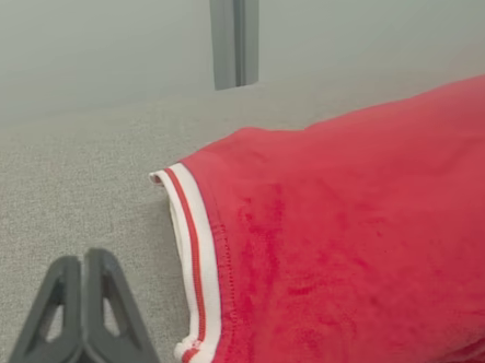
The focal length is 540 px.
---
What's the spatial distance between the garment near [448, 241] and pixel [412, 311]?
34mm
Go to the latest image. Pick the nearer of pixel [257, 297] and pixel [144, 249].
pixel [257, 297]
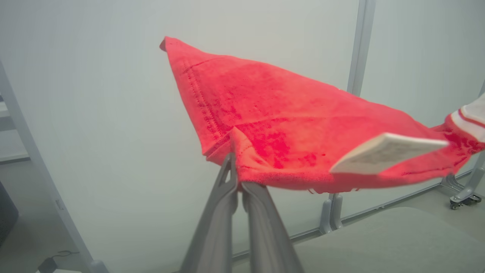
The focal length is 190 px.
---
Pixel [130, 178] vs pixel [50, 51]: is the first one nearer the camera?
no
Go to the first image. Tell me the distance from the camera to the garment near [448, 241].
239mm
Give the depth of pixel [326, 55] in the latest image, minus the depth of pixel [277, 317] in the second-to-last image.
285mm
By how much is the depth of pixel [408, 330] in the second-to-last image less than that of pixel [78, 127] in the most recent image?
159mm
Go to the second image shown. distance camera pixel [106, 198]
449mm
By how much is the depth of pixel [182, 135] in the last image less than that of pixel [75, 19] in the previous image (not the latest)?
263mm
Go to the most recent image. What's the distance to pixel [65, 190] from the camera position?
411mm
